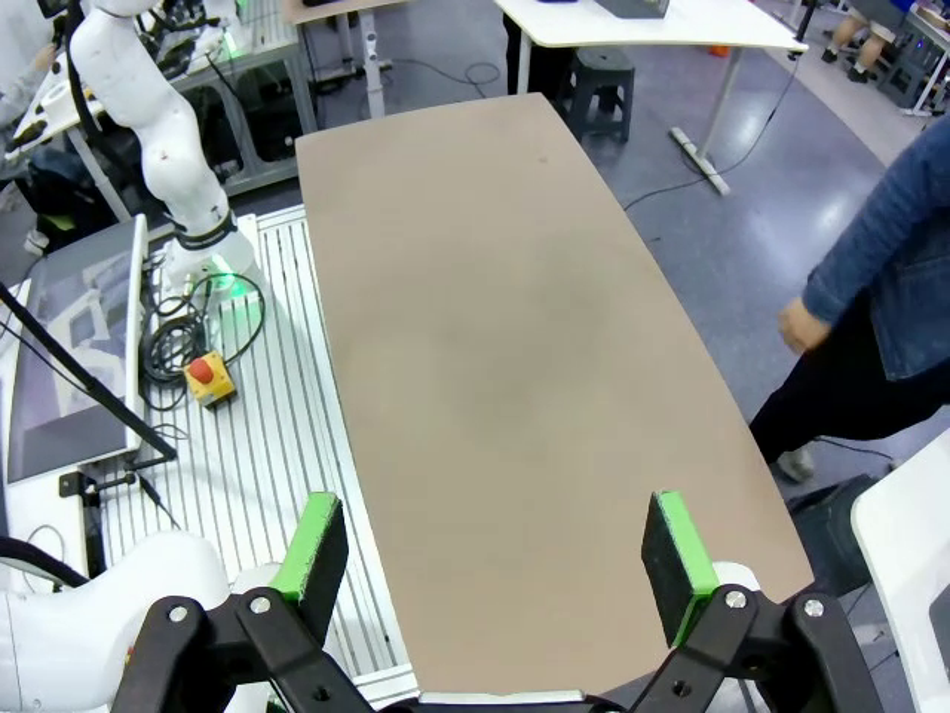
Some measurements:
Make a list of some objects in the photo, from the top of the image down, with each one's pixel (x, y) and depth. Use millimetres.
1. white table: [738, 24], 1557 mm
2. white table: [261, 39], 1628 mm
3. gray plastic stool: [607, 73], 2139 mm
4. yellow emergency stop box: [208, 379], 889 mm
5. gray plastic stool: [821, 519], 1196 mm
6. white table: [901, 525], 715 mm

